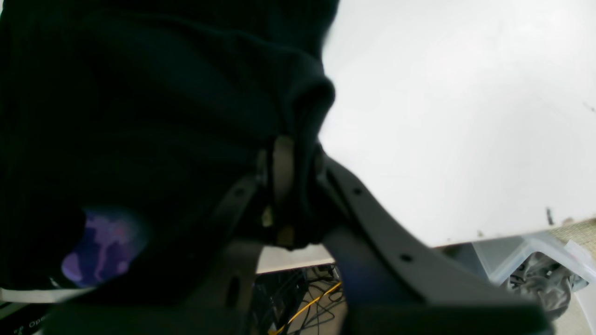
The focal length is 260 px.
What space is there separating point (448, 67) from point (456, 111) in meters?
0.021

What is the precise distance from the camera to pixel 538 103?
108 millimetres

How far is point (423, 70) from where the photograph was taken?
0.392 feet

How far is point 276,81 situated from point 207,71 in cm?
4.4

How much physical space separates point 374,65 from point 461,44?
38 millimetres

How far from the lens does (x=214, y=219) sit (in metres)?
0.070

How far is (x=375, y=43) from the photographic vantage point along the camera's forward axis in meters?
0.124

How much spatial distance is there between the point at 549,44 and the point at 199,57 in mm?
164

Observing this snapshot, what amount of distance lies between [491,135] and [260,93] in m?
0.111

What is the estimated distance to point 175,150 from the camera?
0.151 metres

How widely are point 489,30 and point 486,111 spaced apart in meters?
0.035

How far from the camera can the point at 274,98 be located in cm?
13.0

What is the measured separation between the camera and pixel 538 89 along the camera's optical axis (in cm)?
10.7

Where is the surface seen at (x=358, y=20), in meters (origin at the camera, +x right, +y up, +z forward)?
(0.029, 0.072, 0.125)

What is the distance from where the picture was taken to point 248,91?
0.137m

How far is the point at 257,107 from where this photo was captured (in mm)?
136

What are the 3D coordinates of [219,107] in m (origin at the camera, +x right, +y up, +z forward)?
(-0.044, 0.034, 0.142)

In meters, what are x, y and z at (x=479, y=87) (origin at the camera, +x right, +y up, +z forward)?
(0.081, 0.036, 0.113)
